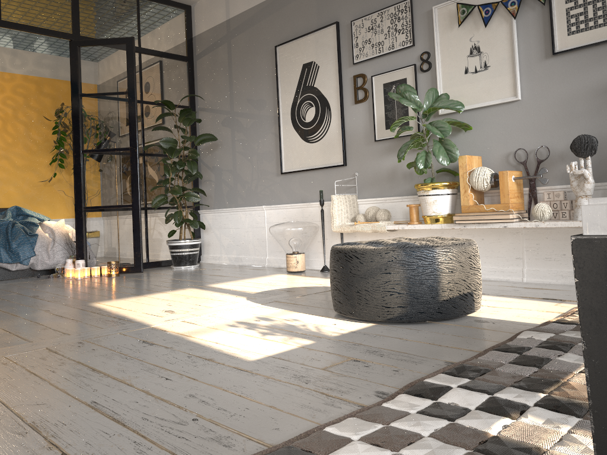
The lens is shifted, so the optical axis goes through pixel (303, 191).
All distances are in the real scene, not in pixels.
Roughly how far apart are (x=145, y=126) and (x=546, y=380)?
5.00 metres

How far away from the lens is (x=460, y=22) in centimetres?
360

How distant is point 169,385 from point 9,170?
21.7ft

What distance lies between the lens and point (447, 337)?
6.64 ft

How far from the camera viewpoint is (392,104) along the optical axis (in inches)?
160

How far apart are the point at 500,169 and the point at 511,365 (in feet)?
6.95

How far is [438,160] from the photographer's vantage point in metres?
3.38

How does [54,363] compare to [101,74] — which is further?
[101,74]

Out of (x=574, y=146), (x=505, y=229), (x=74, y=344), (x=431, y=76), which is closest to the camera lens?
(x=74, y=344)

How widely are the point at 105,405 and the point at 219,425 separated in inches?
15.2

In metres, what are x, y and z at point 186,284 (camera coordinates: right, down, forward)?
(-0.90, 0.72, 4.05)

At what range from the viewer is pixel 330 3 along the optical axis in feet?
15.0

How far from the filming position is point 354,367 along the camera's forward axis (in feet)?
5.59

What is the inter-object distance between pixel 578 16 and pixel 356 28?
173 centimetres

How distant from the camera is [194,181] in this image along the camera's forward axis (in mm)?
6027

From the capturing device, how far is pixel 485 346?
73.3 inches

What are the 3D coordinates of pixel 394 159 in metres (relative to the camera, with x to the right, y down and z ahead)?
(0.71, -0.25, 4.08)

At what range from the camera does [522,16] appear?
336 centimetres

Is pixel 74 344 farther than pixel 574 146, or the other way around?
pixel 574 146

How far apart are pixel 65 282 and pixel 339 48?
10.3ft

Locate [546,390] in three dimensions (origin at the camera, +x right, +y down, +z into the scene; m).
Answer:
(0.62, 0.51, 1.34)

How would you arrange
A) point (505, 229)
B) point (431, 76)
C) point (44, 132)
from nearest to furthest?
point (505, 229), point (431, 76), point (44, 132)

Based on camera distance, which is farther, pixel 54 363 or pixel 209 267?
pixel 209 267
